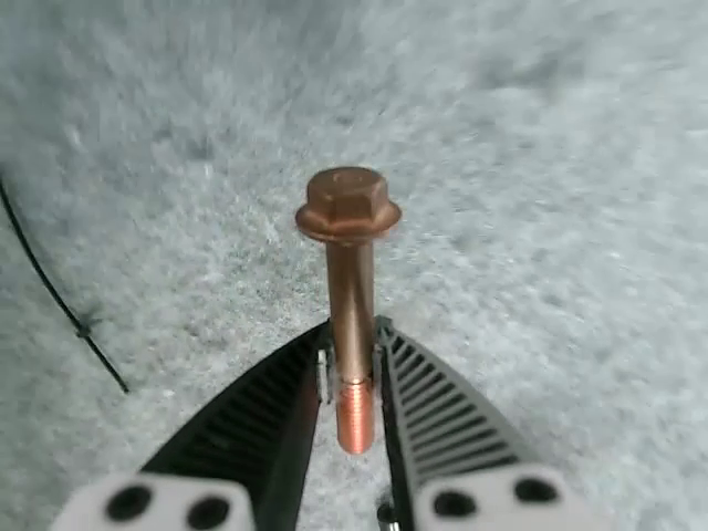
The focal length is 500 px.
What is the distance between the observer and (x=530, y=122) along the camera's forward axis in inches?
9.51

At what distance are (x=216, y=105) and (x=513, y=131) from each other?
139 millimetres

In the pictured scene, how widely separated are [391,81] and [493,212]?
0.08 meters

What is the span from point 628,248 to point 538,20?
0.12 meters

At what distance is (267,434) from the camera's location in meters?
0.09

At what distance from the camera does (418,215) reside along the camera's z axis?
0.795ft

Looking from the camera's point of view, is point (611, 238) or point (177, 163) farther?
point (611, 238)

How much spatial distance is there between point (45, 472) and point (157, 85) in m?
0.19

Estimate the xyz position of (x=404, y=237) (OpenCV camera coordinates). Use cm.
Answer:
(2.5, -1.4, 24.3)

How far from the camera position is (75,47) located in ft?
0.69

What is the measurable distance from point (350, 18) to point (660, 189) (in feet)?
0.58

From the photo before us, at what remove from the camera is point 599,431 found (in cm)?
27.7

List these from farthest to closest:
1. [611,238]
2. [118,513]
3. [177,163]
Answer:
1. [611,238]
2. [177,163]
3. [118,513]

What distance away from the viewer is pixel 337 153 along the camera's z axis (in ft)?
0.76

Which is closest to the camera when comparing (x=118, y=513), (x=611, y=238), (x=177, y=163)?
(x=118, y=513)

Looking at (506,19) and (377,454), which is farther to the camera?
(377,454)

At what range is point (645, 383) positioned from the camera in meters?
0.28

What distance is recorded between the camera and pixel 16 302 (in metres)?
0.23

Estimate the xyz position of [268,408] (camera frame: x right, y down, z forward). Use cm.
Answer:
(-1.7, 2.9, 9.9)

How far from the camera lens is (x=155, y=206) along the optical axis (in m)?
0.23

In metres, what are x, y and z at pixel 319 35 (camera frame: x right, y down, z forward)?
(-0.015, -0.101, 0.221)

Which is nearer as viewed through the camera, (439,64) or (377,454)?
(439,64)

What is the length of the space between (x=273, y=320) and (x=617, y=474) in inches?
8.41
